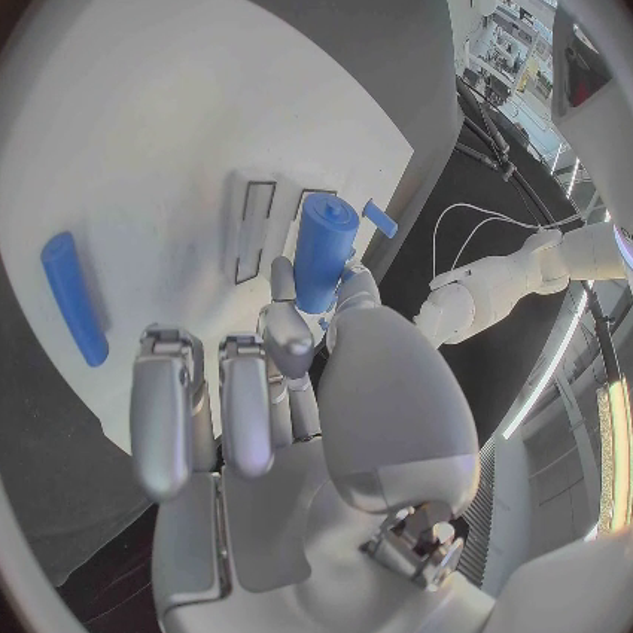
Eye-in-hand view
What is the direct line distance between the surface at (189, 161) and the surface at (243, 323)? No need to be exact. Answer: 0.12 m
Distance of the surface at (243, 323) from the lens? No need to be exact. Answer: 0.17 m
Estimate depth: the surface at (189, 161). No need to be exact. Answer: 0.07 m
